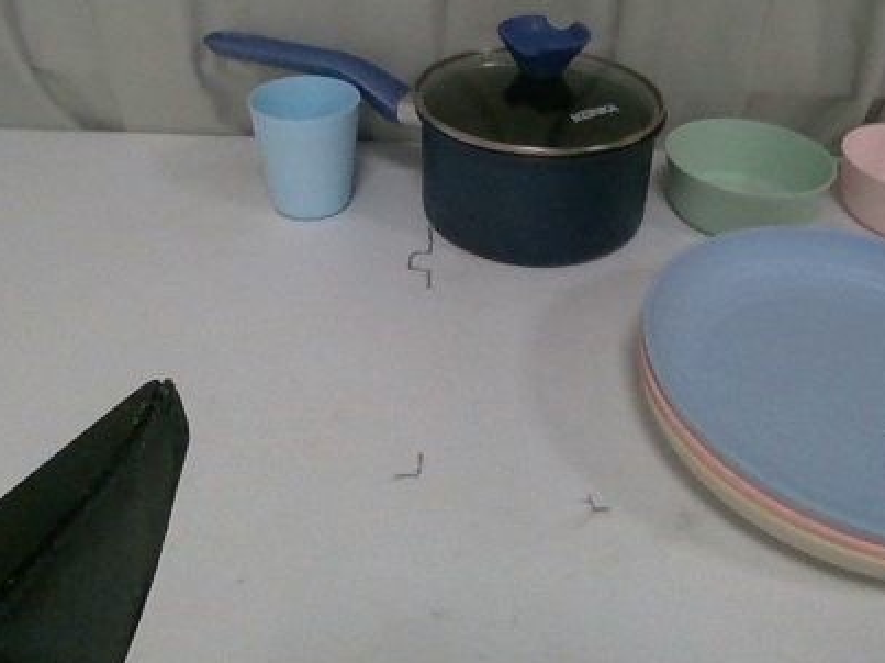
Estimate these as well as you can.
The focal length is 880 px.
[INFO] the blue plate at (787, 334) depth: 19.6 inches
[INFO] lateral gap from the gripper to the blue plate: 7.4 inches right
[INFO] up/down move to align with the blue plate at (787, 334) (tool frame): 9.6 inches down
